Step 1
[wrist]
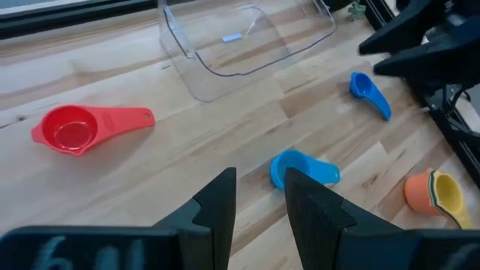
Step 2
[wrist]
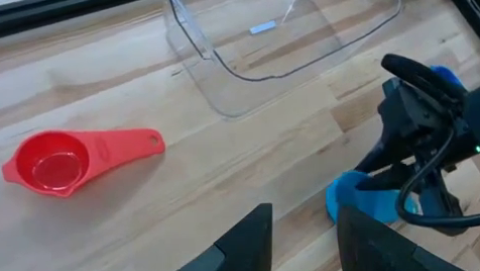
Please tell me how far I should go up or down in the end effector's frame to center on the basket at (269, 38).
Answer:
You need 6.2 centimeters up.
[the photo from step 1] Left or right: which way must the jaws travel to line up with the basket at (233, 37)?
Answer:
Going by the photo, left.
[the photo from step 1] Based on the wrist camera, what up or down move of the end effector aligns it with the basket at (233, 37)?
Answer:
Around 7.5 centimeters up, I think.
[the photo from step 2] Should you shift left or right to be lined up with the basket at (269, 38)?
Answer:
Easy: left.
